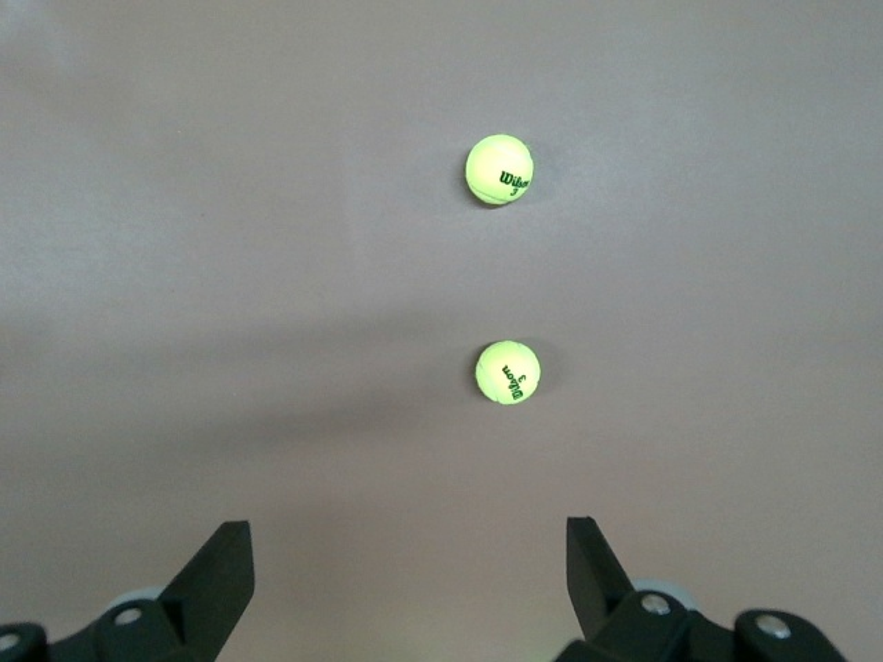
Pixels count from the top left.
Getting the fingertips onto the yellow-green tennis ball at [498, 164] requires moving 6.6cm right, 18.0cm up and 37.2cm forward.
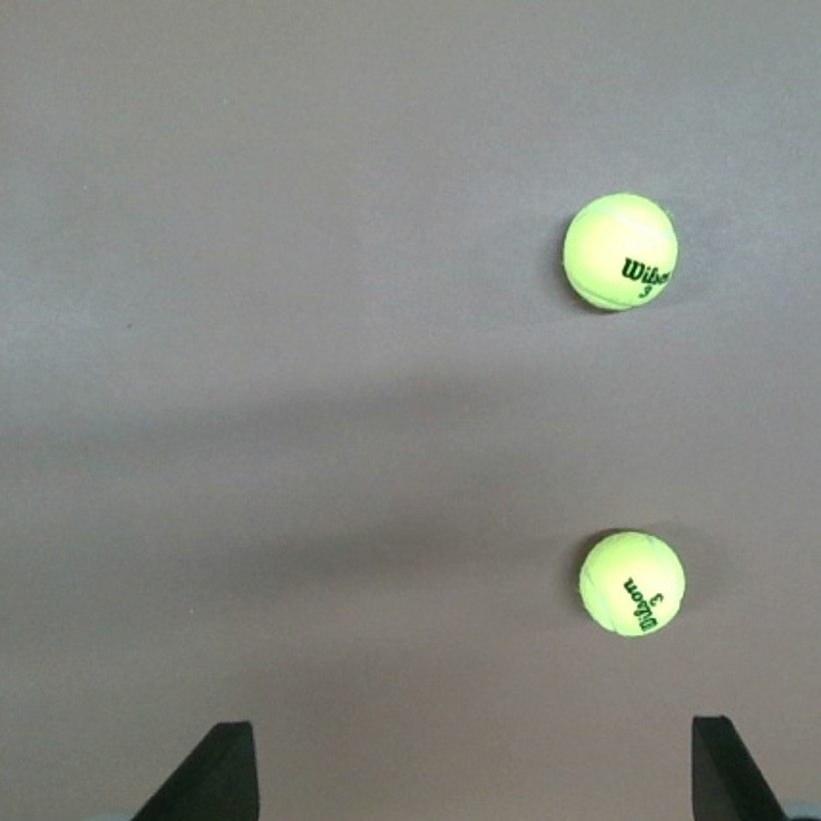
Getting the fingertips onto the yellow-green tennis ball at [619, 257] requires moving 6.8cm right, 14.5cm up and 27.2cm forward.
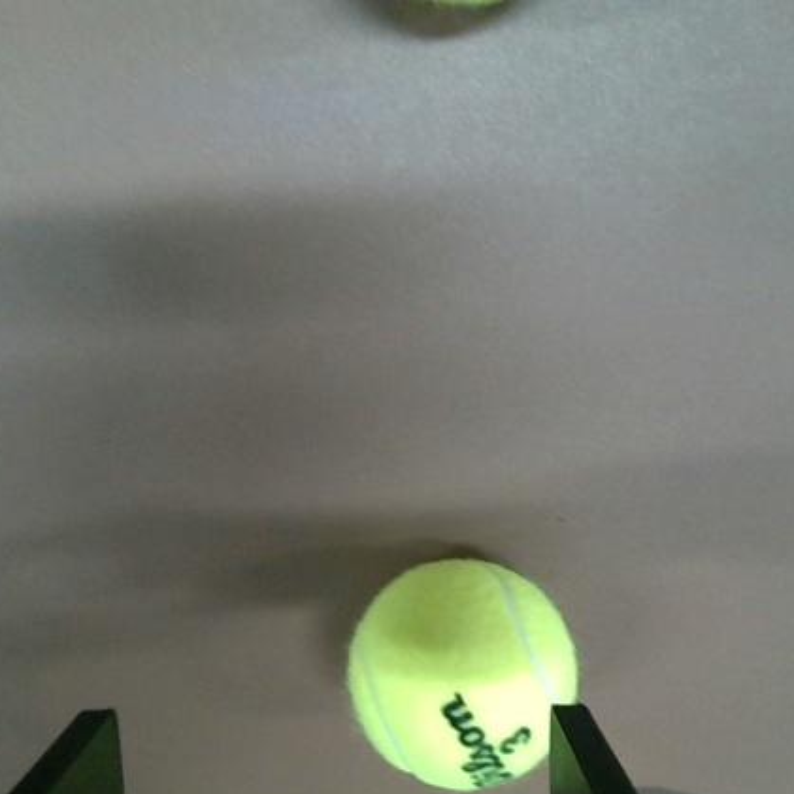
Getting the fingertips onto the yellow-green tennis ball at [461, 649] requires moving 3.2cm right, 0.3cm up and 3.4cm forward.
